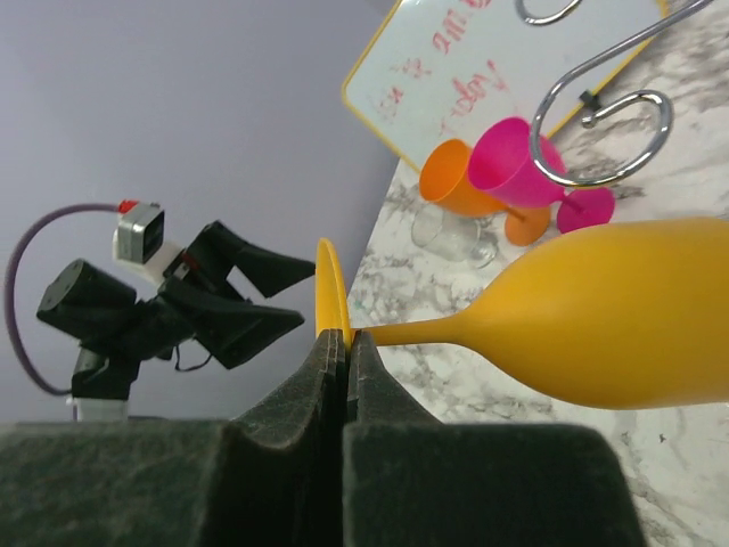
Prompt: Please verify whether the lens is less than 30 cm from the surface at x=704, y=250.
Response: Yes

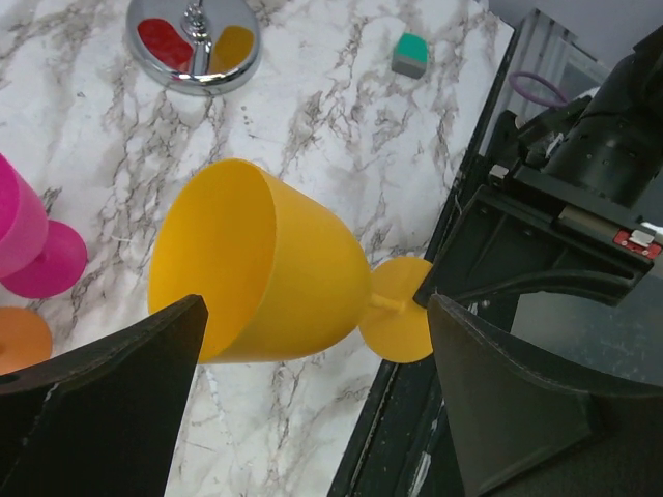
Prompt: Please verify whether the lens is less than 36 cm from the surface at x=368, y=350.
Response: No

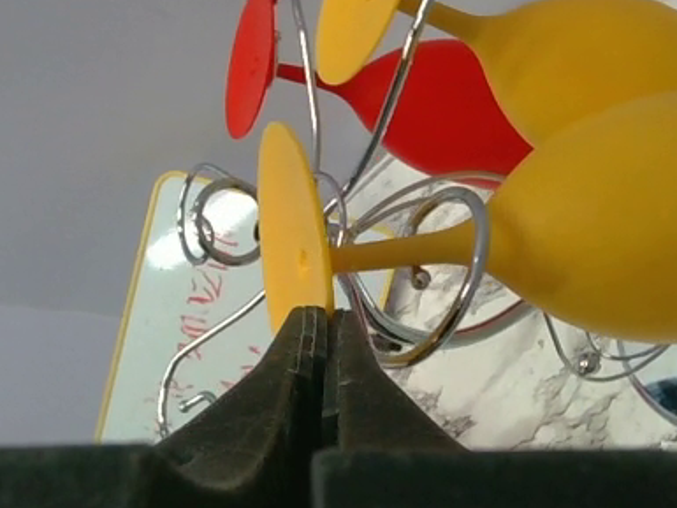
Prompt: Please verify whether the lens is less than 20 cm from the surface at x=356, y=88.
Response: No

